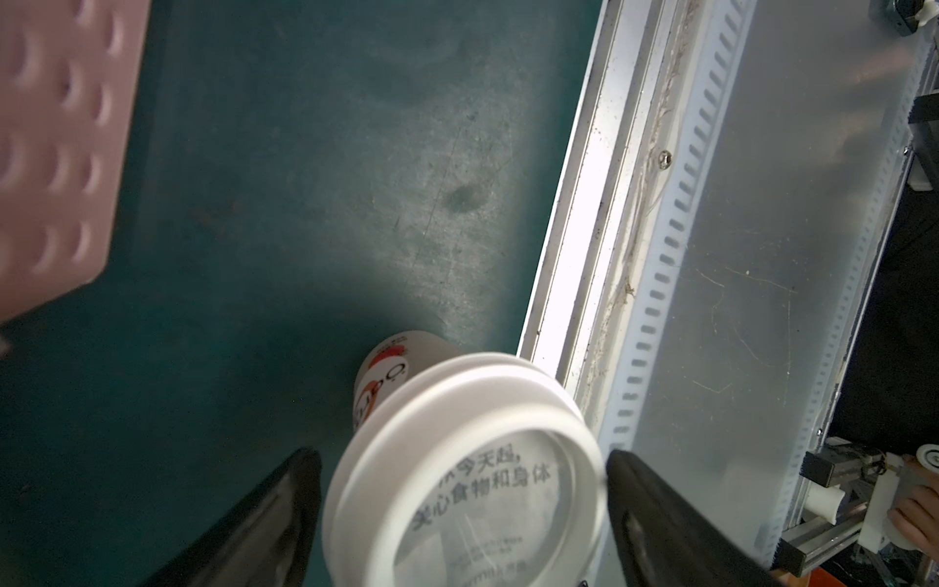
To line the gripper up with the lid at (480, 422) in its own frame, it must move 3.6 centimetres up.
